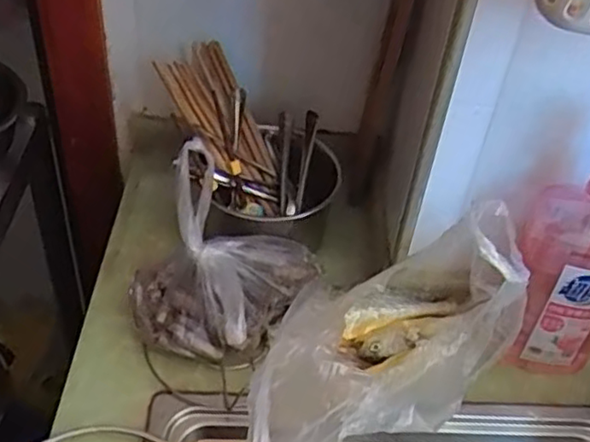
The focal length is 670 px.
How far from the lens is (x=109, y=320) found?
25.63 inches

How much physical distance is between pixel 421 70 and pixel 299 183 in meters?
0.190

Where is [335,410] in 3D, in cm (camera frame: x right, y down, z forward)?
(2.7, 12.6, 44.4)

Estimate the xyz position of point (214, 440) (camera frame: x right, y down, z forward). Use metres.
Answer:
(-0.067, 0.183, 0.563)

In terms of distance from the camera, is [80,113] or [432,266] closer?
[432,266]

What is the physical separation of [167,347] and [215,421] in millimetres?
78

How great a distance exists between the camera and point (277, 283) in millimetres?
622

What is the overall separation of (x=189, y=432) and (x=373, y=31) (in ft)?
1.500

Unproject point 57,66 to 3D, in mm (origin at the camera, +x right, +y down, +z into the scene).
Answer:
(-256, -167, 738)

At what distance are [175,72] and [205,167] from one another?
14.6 centimetres

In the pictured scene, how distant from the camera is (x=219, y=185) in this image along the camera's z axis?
68.0 cm

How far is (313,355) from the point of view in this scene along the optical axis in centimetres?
47.2

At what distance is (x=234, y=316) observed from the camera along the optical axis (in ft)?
1.662

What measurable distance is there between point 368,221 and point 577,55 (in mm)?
361

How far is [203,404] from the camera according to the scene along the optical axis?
1.931 feet

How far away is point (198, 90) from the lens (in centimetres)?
73.9

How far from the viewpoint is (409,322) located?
0.643m

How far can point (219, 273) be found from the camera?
1.910 ft

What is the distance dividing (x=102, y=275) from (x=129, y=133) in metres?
0.243

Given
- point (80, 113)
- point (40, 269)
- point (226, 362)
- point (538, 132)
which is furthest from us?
point (40, 269)

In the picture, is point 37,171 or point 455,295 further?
point 37,171

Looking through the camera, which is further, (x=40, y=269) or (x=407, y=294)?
(x=40, y=269)

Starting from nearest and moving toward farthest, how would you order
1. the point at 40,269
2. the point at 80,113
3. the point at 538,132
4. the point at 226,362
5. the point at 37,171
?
the point at 538,132
the point at 226,362
the point at 80,113
the point at 37,171
the point at 40,269
